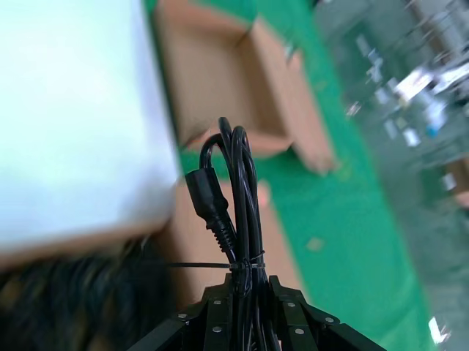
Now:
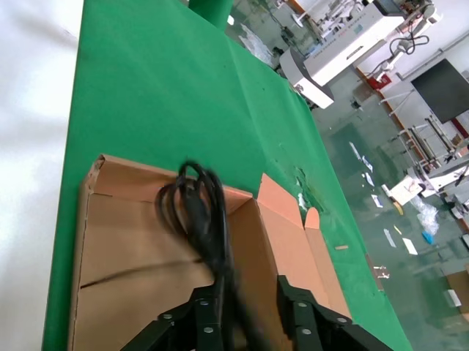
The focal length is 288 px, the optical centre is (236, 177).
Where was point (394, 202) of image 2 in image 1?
[399, 98]
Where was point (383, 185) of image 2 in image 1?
[390, 81]
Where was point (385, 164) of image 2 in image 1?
[396, 64]
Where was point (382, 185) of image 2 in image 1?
[389, 81]
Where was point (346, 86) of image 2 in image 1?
out of view
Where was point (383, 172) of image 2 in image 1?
[393, 70]
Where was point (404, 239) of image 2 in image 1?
[404, 133]
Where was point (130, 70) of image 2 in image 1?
out of view
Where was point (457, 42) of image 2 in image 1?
out of view
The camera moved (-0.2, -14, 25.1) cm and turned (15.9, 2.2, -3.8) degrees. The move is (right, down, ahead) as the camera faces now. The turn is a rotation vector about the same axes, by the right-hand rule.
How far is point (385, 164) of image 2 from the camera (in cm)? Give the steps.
In image 1: (396, 64)
Lens distortion: small
With the camera's turn undone = (396, 64) rotated by (-15.9, -2.2, 3.8) degrees = (377, 160)
Shift in x = 377 - 385 = -8 px, too small to triangulate
Depth ≈ 413.0 cm
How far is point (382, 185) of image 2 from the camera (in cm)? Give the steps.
In image 1: (389, 81)
Lens distortion: small
With the camera's turn undone = (389, 81) rotated by (-15.9, -2.2, 3.8) degrees = (372, 174)
Shift in y = 174 - 185 = -11 px
Pixels from centre = 174 - 177 = -3 px
Depth = (focal length · move down - pixels from centre · move ahead) / shift = (288 · (-14) - (-3) · 25.1) / (-11) = (-4032 - (-75.3)) / (-11) = -3956.7 / (-11) = 359.7 cm
